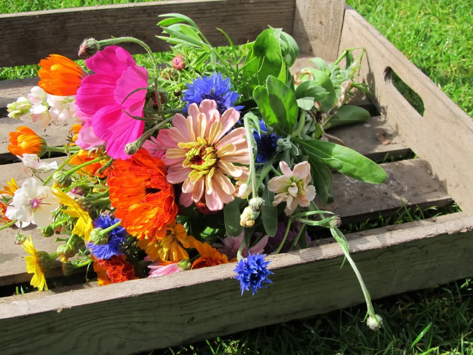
[INFO] camera-to-blue cornflower at <212, 92> distance: 47 cm
[INFO] the green leaf at <343, 160> → the orange marigold flower at <142, 195> length: 15 cm
[INFO] the bouquet of flowers at <184, 158> / the blue cornflower at <212, 92> distance: 5 cm
[INFO] distance between the spot at pixel <172, 117> and the spot at pixel <92, 90>: 6 cm
